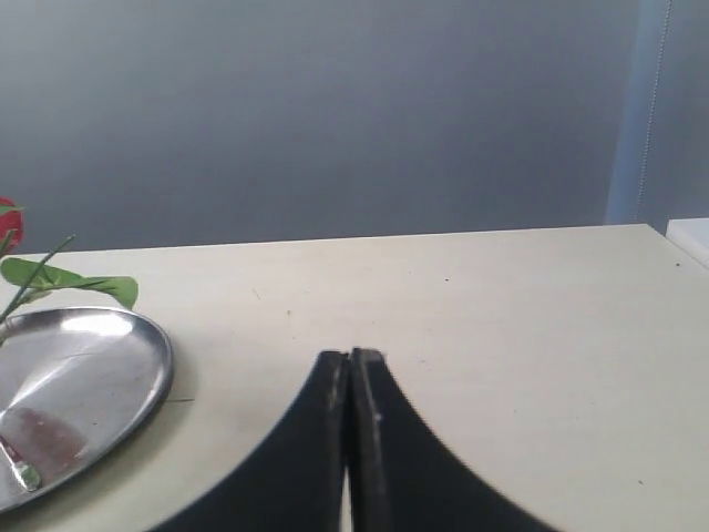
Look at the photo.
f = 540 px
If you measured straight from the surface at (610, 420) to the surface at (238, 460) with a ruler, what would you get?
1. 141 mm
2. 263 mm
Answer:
2
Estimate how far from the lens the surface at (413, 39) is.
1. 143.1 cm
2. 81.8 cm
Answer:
2
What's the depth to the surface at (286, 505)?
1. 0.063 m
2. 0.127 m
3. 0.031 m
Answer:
1
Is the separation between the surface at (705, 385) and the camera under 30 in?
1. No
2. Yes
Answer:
2
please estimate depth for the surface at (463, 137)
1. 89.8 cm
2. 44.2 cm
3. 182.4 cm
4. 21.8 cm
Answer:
1
